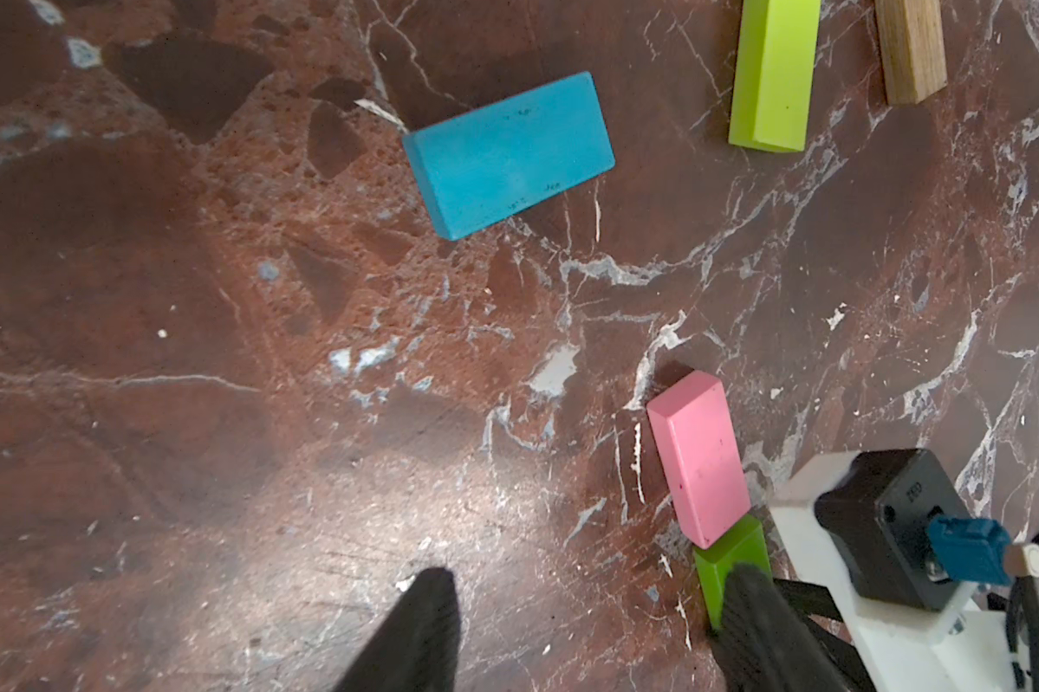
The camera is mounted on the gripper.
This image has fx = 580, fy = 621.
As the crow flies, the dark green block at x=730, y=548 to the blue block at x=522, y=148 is 17.6 cm.
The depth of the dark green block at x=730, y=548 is 24.2 cm.
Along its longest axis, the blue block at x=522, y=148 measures 6.1 cm.
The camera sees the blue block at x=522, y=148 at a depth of 17.4 cm.
